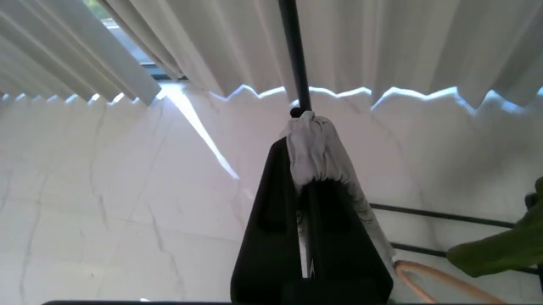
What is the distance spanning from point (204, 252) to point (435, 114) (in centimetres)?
121.4

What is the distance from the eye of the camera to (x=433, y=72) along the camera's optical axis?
45.24 inches

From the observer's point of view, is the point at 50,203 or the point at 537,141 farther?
the point at 50,203

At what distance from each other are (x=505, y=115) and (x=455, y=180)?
1.240ft

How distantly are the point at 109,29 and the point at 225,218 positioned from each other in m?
1.131

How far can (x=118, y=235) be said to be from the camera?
1365 mm

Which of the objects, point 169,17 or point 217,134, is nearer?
point 169,17

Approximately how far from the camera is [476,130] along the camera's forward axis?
3.826 feet

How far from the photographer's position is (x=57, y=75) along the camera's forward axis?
5.573 ft

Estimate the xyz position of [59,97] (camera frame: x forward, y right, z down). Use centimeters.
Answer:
(198.7, -152.7, -41.1)

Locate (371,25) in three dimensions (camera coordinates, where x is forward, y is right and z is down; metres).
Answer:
(1.039, 0.389, -0.489)

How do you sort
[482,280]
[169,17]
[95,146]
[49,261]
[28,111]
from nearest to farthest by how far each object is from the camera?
[482,280]
[169,17]
[49,261]
[95,146]
[28,111]

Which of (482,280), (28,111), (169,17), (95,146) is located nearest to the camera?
(482,280)

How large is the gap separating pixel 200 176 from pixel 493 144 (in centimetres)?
131.7

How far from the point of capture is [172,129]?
1590mm

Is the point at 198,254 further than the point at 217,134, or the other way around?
the point at 217,134

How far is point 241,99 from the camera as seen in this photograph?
1.564 m

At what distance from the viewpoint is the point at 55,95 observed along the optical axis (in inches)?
78.33

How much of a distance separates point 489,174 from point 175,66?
5.275ft

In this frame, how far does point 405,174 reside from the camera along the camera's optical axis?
3.827ft

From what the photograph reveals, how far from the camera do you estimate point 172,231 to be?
1306 millimetres

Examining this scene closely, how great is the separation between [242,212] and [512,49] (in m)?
1.193

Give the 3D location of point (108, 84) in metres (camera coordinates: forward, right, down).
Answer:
(1.730, -1.019, -0.443)
